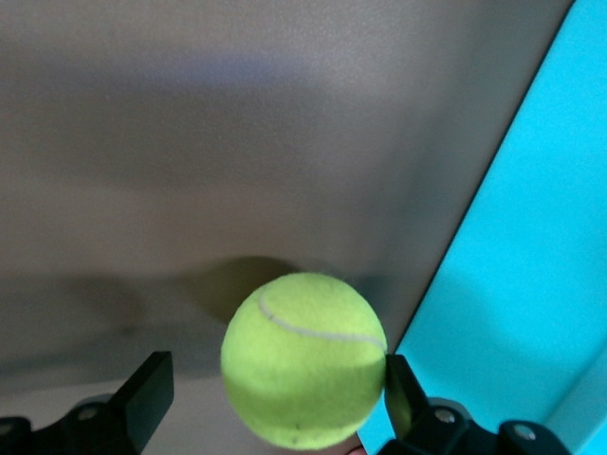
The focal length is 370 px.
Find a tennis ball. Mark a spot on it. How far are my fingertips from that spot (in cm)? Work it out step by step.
Where the fingertips would meet: pixel (281, 362), depth ≈ 16.4 cm
Tennis ball: pixel (304, 346), depth ≈ 12.7 cm
Ahead = object depth − fingertip depth = 12.7 − 16.4 = -3.7 cm
Right of the fingertips ≈ 1.1 cm
Down from the fingertips ≈ -1.9 cm
Distance = √(ahead² + right² + down²) = √((-3.7)² + 1.1² + (-1.9)²) = 4.3 cm
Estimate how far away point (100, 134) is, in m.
0.109
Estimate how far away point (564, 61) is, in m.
0.172
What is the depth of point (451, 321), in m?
0.209
